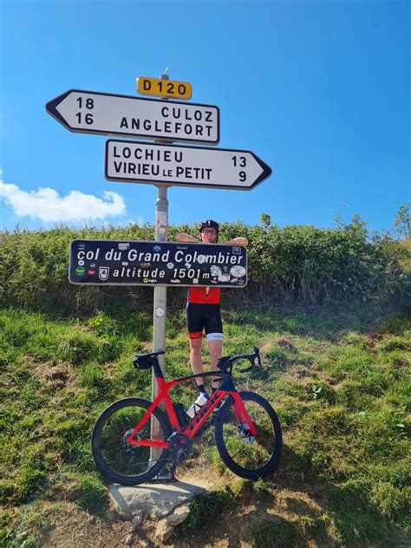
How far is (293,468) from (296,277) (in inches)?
153

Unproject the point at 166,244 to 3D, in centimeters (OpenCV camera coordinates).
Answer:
(-36, -27, 343)

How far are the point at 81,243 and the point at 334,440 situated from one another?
10.1 feet

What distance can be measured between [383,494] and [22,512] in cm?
298

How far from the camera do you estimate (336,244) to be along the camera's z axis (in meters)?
6.96

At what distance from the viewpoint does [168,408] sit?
3359 millimetres

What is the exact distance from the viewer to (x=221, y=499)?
309cm

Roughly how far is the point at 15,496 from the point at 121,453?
931 millimetres

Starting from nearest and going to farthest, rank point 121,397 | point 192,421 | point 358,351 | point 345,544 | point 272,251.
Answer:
1. point 345,544
2. point 192,421
3. point 121,397
4. point 358,351
5. point 272,251

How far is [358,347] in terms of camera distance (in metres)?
5.32

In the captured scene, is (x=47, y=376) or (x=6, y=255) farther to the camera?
(x=6, y=255)

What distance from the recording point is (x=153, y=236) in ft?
23.0

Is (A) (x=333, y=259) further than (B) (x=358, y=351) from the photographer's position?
Yes

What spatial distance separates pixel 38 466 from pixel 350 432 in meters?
3.03

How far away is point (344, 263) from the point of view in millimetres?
6805

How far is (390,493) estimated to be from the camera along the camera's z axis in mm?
3090

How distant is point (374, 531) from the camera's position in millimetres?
2854

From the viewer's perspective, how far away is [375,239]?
7.12 meters

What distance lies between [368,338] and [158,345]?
3.58m

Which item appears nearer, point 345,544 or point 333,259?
point 345,544

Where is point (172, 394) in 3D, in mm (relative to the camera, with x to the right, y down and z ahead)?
(-380, 1415, 4324)

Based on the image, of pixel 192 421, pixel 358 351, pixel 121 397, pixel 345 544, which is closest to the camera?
pixel 345 544

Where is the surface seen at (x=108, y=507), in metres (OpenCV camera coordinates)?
(-0.80, 1.94, 3.07)
